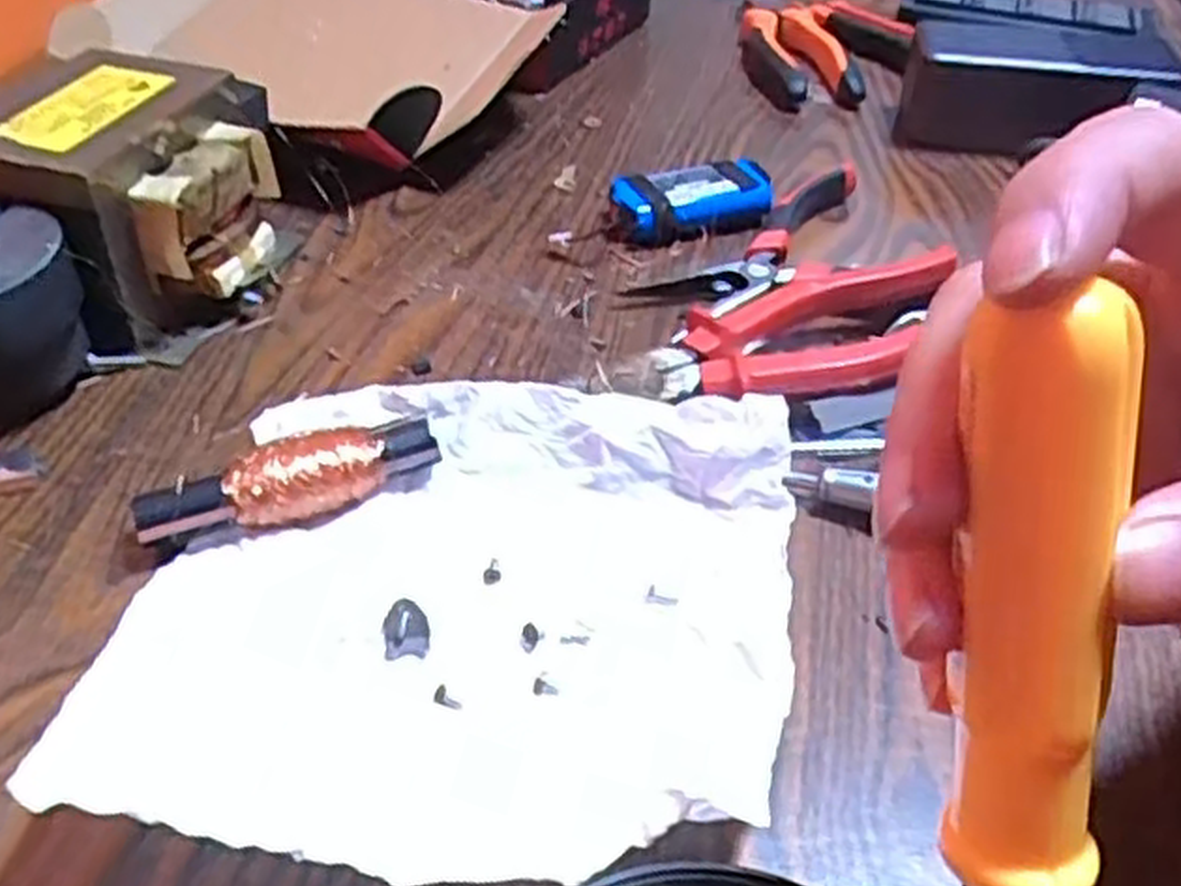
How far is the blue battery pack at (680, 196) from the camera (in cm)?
50.2
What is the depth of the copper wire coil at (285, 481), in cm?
34.4
